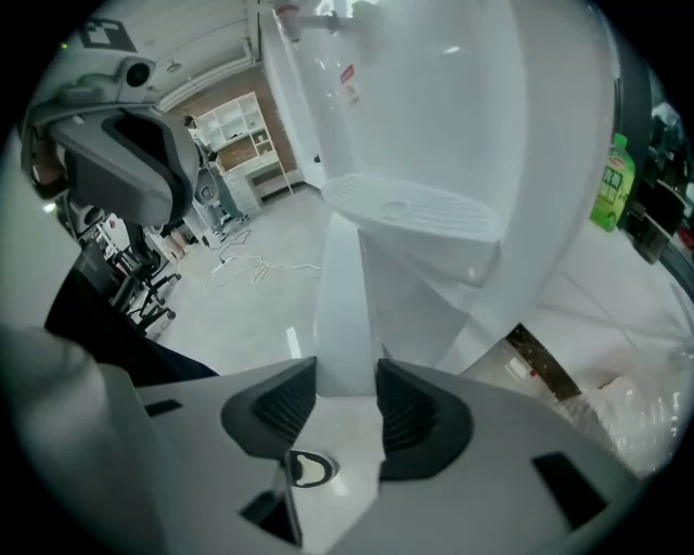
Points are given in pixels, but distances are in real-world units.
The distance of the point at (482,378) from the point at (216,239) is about 2.8 meters.
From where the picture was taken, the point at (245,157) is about 2.1 meters away.
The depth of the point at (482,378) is 0.3 meters.
